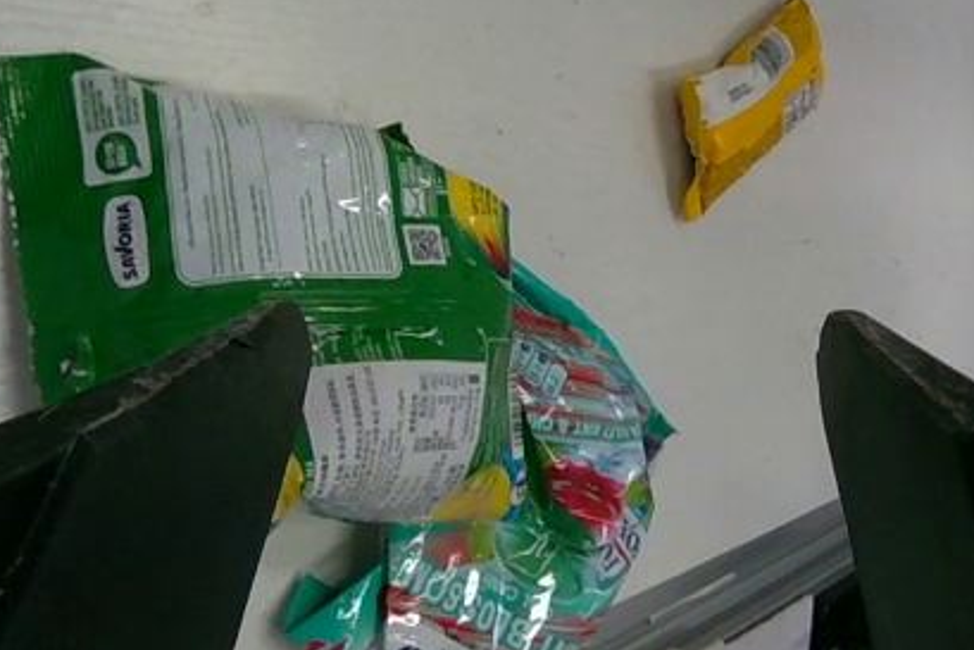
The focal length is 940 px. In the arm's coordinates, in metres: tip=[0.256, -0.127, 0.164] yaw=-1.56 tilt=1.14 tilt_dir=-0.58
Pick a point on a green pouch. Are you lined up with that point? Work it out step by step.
Green pouch: at (253, 236)
Going straight down, the gripper lands at: (213, 285)
Offset right in the picture ~ 0.011 m
Offset up in the picture ~ 0.011 m
Picture right, in the arm's axes = (cos(yaw), sin(yaw)) = (cos(-1.56), sin(-1.56)) = (0.011, -1.000)
Picture up, in the arm's axes = (-sin(yaw), cos(yaw)) = (1.000, 0.011)
Move = offset right * picture right + offset up * picture up = 0.011 * (0.011, -1.000) + 0.011 * (1.000, 0.011) = (0.011, -0.011) m
Target = tip + move = (0.256, -0.127) + (0.011, -0.011) = (0.267, -0.138) m
Length of the move = sqrt(0.011**2 + (-0.011)**2) = 0.016 m
Lined up (within 0.02 m)? 0.016 < 0.02, so yes
